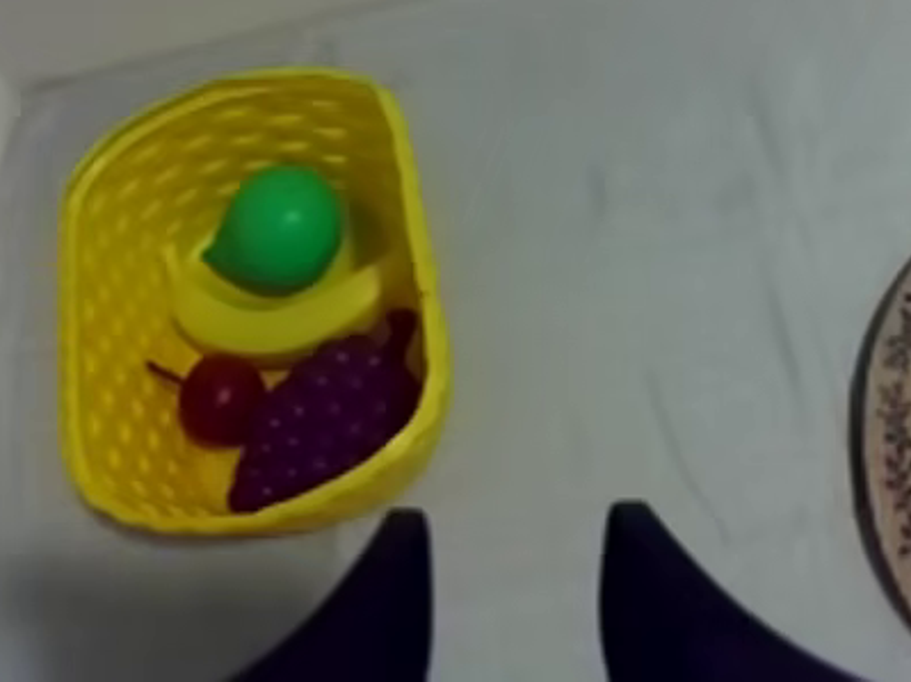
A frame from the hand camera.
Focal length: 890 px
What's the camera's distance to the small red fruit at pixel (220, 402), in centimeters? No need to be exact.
44 centimeters
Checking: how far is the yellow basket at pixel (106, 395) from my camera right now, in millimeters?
410 millimeters
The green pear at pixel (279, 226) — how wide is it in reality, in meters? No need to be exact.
0.07 meters
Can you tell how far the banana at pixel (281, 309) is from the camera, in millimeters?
464 millimeters
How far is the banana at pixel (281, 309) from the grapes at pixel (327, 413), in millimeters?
69 millimeters
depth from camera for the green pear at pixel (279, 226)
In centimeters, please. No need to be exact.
46 centimeters
